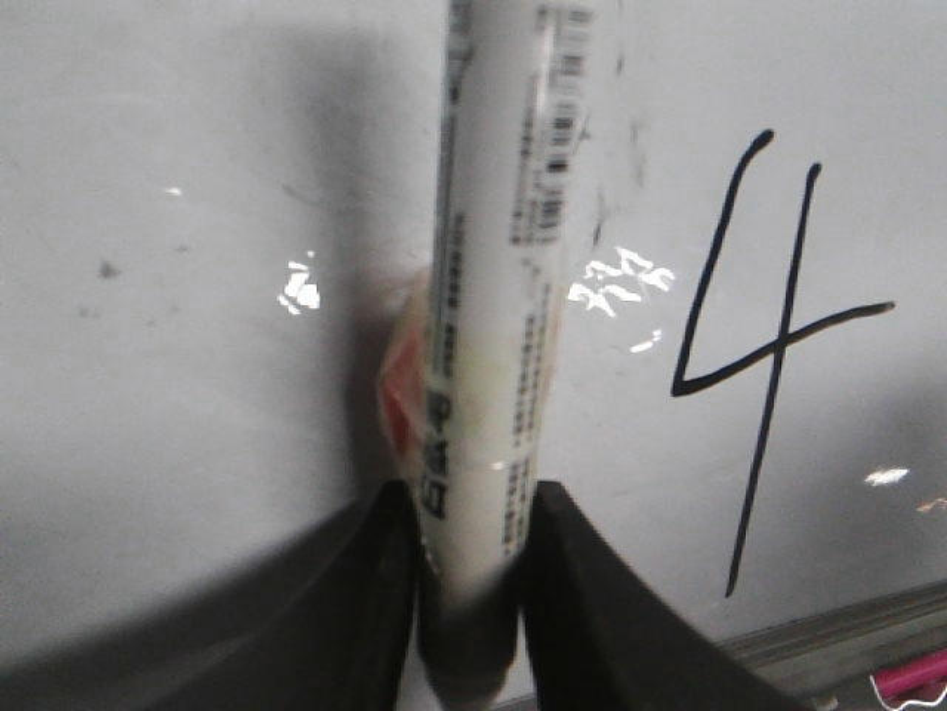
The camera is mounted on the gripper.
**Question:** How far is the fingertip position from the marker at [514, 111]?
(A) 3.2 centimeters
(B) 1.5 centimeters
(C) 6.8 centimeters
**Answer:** C

